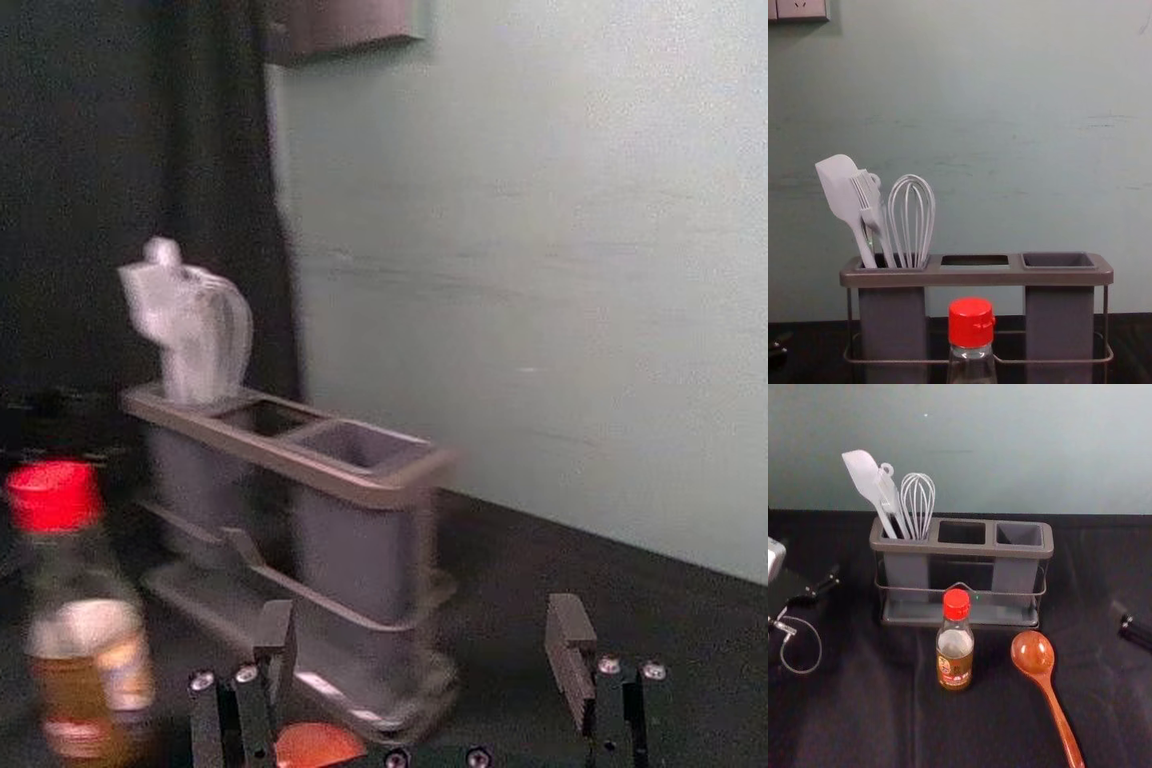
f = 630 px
1. Figure out whether the surface at <536, 548> or the bottle seen at <90, 638> is nearer the camera. Reply in plain English.
Measured from the camera, the closer of the bottle seen at <90, 638> and the surface at <536, 548> is the bottle seen at <90, 638>.
2. Which one is deeper in the image, the surface at <393, 554> or the surface at <639, 362>? Reply in plain English.
From the camera's viewpoint, the farther of the surface at <639, 362> and the surface at <393, 554> is the surface at <639, 362>.
3. i need the depth for the surface at <129, 100>
[m] Reply in plain English.
Relative to the camera, the surface at <129, 100> sits at a depth of 0.881 m.
4. Who's closer to the camera, the surface at <362, 277> or the surface at <629, 162>? Reply in plain English.
Depth-wise, of the surface at <362, 277> and the surface at <629, 162>, the nearer is the surface at <629, 162>.
5. What distance is the surface at <733, 196> from the camera at? [m] Reply in plain English.
Relative to the camera, the surface at <733, 196> sits at a depth of 0.679 m.
6. Using depth, how far is the bottle seen at <90, 638> from the surface at <362, 277>? [m] Reply in plain English.
The 3D distance between the bottle seen at <90, 638> and the surface at <362, 277> comes to 0.769 m.
